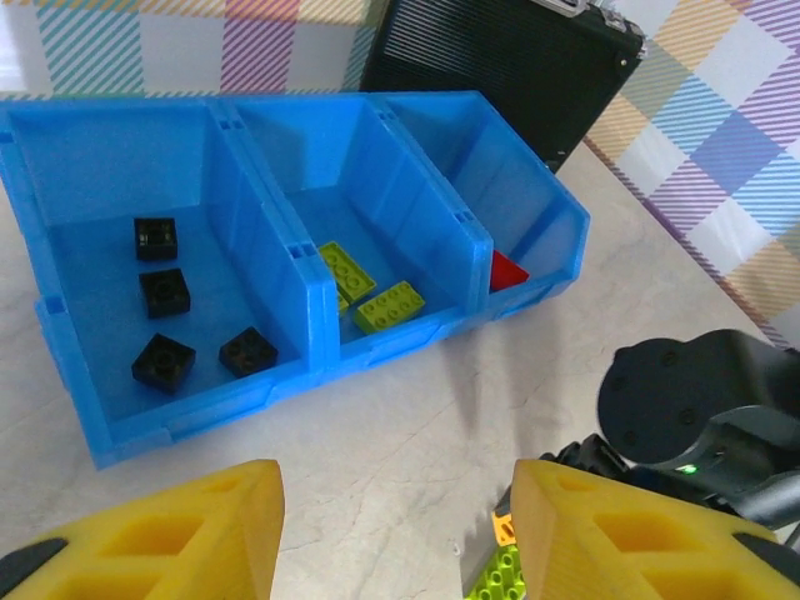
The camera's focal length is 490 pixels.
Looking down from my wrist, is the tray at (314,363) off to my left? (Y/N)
Y
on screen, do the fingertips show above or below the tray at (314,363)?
The fingertips appear below the tray at (314,363) in the image.
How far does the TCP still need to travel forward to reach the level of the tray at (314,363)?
22 cm or so.
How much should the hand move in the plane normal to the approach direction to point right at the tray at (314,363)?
You'd move 6 cm to the left and 12 cm down.
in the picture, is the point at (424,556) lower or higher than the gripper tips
In the picture, the point at (424,556) appears lower than the gripper tips.
